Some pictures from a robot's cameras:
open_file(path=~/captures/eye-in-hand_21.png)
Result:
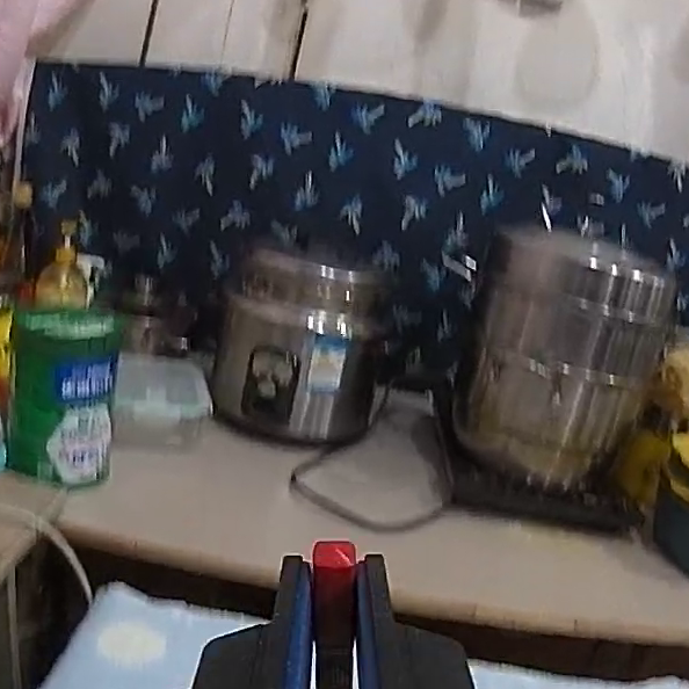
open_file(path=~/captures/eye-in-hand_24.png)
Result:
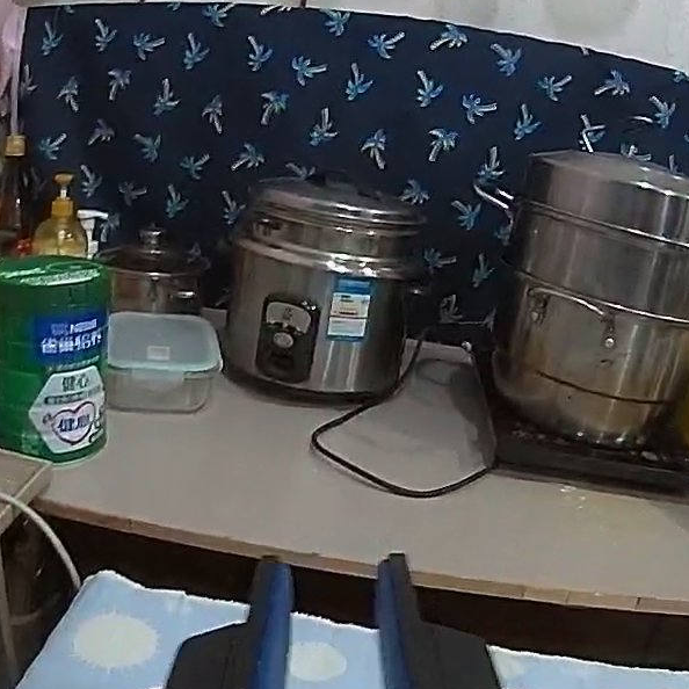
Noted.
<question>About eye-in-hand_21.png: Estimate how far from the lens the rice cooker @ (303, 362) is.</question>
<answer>944 mm from the camera.</answer>
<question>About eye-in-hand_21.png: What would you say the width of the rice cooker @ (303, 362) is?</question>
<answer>Close to 227 mm.</answer>
